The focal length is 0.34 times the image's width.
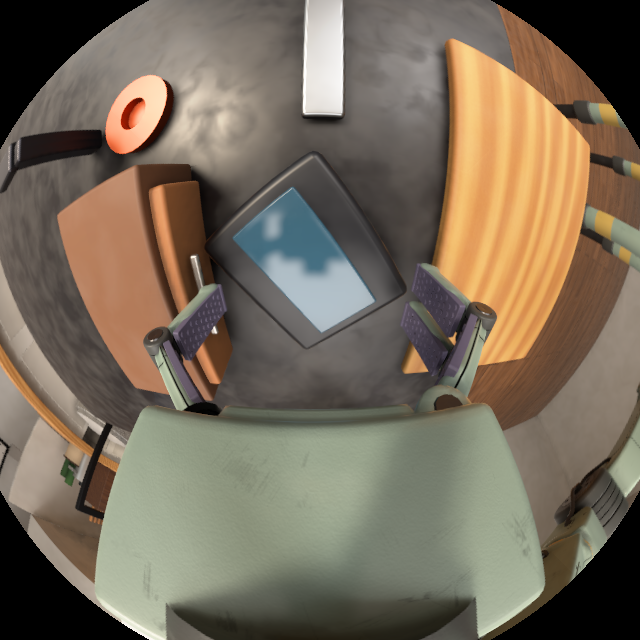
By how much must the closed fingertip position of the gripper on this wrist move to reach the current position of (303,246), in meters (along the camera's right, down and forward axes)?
(-0.007, -0.029, -0.001)

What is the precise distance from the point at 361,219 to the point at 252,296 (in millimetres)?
91

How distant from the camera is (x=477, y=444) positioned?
3.0 centimetres

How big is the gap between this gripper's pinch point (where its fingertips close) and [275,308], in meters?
0.041

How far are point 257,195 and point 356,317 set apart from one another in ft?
0.360

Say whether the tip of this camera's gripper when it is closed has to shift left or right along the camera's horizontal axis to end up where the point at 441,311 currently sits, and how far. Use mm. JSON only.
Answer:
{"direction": "right", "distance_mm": 61}

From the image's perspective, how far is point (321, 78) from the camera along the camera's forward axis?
0.239ft

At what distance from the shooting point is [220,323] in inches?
6.52

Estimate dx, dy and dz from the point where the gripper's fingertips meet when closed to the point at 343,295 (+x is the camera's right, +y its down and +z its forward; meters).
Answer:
(0.019, -0.001, 0.019)

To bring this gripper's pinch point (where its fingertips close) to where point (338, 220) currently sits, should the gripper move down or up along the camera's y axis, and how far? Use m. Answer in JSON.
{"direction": "up", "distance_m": 0.044}

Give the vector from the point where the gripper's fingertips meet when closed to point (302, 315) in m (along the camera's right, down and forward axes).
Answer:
(-0.010, 0.012, 0.032)

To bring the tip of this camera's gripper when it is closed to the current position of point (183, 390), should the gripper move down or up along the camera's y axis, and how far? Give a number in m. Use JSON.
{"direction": "down", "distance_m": 0.039}

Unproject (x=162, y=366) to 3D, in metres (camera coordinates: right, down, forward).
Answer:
(-0.064, 0.019, 0.071)

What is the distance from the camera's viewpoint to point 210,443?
0.032 meters

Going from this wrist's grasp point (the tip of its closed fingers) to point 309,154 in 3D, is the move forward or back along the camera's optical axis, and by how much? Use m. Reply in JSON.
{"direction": "back", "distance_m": 0.031}

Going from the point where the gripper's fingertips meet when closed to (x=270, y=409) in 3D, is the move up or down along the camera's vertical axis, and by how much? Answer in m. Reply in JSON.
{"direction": "down", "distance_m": 0.035}

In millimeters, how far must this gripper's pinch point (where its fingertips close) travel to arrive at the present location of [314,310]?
28

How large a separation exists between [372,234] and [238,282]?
9.6 centimetres

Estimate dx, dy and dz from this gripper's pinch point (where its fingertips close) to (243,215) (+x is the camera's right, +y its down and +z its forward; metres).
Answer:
(-0.044, -0.048, -0.012)

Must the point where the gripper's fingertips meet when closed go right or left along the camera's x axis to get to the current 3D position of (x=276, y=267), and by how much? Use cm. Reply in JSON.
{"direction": "left", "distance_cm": 2.5}
